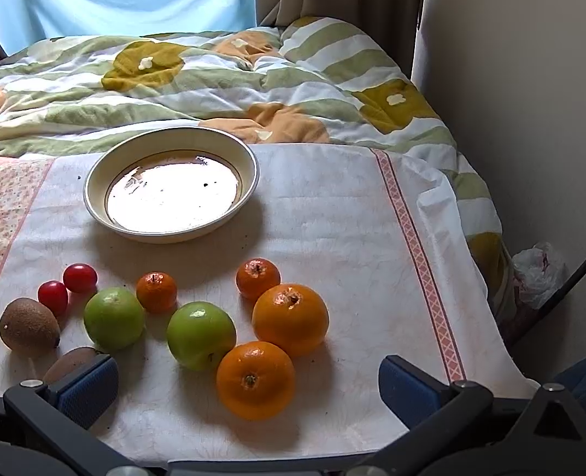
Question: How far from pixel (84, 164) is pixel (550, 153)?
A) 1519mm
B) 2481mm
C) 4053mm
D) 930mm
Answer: D

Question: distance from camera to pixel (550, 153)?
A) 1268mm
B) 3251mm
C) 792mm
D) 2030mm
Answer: C

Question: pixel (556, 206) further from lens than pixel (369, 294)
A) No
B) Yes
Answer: B

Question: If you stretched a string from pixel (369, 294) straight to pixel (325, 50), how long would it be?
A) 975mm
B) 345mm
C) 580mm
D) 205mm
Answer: A

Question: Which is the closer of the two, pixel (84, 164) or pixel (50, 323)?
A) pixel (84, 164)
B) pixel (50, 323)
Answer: B

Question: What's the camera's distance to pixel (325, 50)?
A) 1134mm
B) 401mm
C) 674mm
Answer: A

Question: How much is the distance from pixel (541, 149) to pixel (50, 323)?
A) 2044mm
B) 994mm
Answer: B

